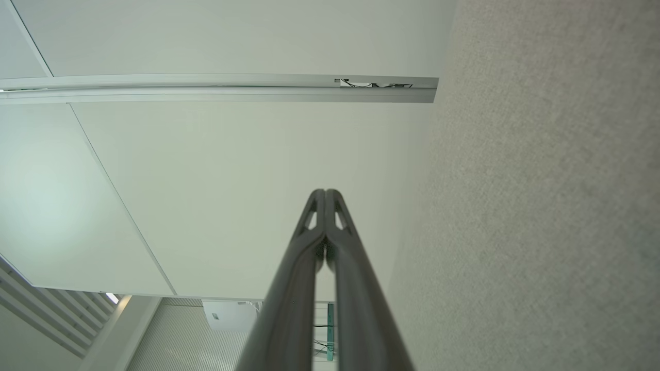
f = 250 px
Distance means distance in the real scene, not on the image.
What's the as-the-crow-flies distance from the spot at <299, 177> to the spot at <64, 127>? 71.8 cm
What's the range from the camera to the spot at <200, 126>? 72.1 cm
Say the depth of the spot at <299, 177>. 81.9 cm
